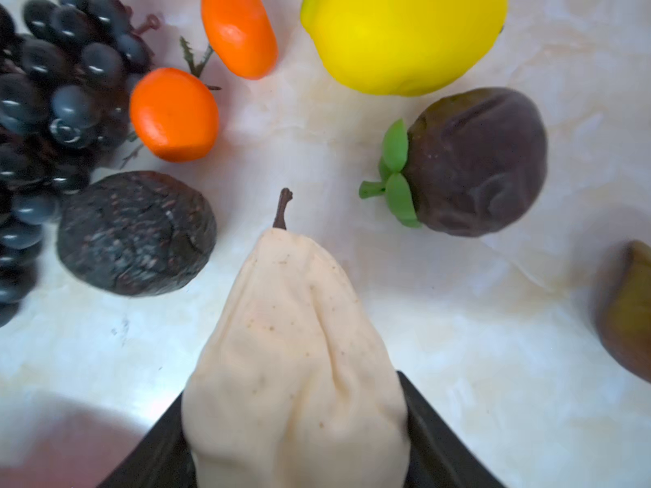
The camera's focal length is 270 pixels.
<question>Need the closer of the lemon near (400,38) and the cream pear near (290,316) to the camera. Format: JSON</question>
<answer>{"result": "cream pear"}</answer>
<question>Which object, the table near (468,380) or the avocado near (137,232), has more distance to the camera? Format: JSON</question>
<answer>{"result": "table"}</answer>
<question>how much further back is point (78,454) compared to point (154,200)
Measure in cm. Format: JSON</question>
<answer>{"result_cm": 4.9}</answer>
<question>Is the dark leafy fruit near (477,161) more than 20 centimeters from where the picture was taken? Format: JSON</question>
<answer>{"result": false}</answer>
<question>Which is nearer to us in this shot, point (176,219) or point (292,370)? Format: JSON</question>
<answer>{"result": "point (292,370)"}</answer>
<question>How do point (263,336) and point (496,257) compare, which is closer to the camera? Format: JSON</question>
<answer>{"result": "point (263,336)"}</answer>
